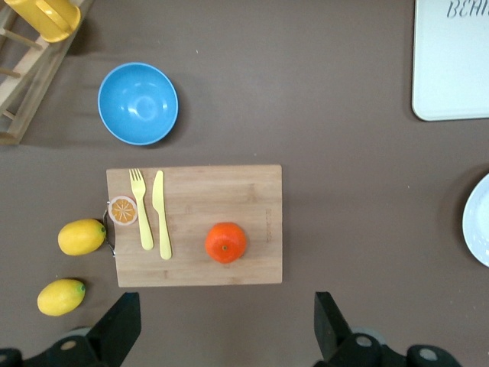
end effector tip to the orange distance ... 358 mm
